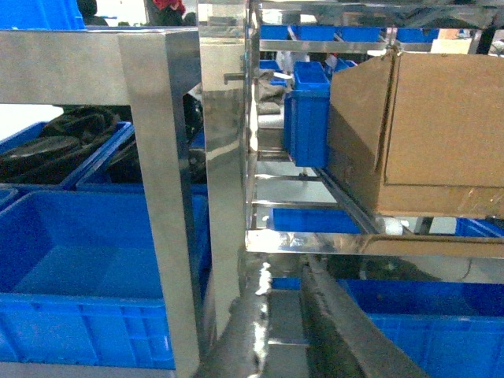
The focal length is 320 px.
Which way is the box at (x=441, y=133) from the gripper, left or right?
Answer: Right
Teleop check — nudging the hand 0.69 m forward, would it still be short of the box at (x=441, y=133)? Answer yes or no.
Answer: No
